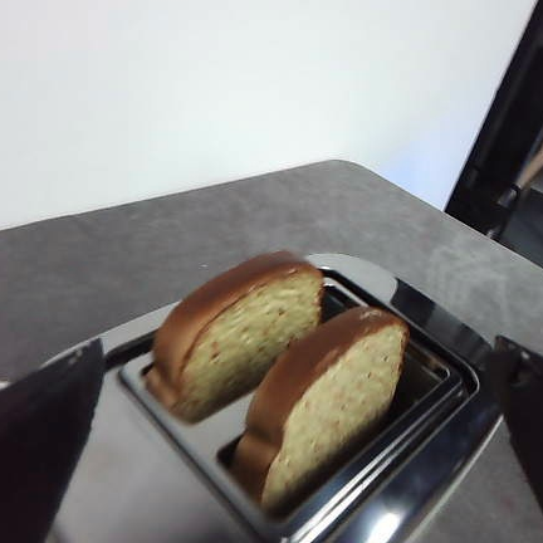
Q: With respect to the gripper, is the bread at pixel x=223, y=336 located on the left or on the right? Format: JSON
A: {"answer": "left"}
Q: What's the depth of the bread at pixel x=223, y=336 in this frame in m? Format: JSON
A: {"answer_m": 0.255}
